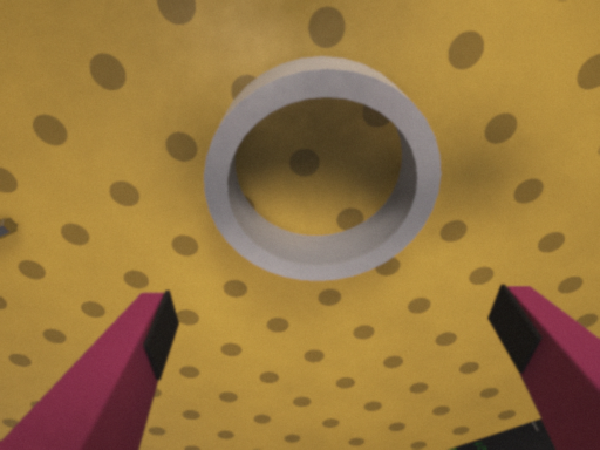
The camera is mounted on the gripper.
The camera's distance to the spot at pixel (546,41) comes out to 140 mm.
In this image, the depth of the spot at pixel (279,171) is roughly 168 mm.
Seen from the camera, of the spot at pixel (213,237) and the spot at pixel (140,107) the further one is the spot at pixel (213,237).
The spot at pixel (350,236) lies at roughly 181 mm from the camera.
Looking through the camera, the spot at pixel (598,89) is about 150 mm away.
